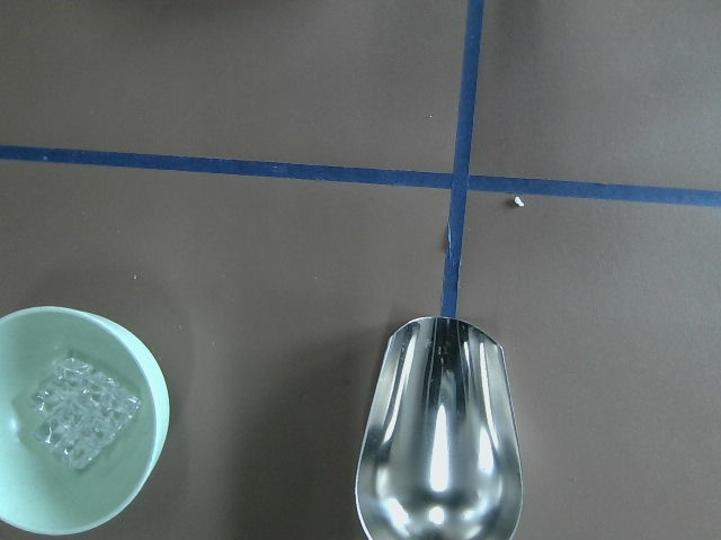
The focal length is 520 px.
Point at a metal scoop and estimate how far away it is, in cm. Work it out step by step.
Location: (439, 466)
Edges: (366, 428), (514, 428)
Size in the image = 514 - 366 = 148 px
Actual size ~ 9.1 cm
Distance = focal length * actual size / size in the image = 520 * 9.1 / 148 = 32.0 cm
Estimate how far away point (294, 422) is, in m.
0.351
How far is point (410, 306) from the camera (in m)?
0.344
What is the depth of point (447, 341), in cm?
32.8
